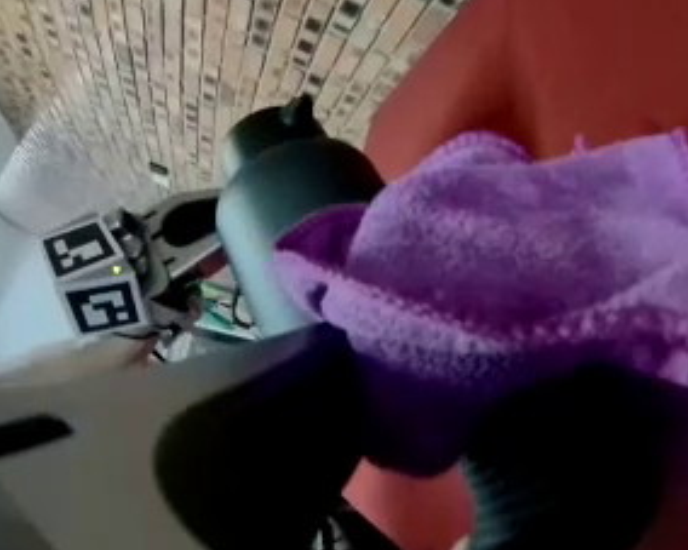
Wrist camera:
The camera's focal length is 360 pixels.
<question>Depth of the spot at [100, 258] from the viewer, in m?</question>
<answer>0.280 m</answer>
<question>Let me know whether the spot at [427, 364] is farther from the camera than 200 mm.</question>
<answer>No</answer>
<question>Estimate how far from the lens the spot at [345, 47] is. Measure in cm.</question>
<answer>78.5 cm</answer>
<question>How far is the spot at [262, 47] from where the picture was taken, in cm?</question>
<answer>84.2 cm</answer>
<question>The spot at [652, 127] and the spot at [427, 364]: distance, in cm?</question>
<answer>16.8 cm</answer>
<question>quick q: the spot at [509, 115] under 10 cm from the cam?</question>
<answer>No</answer>
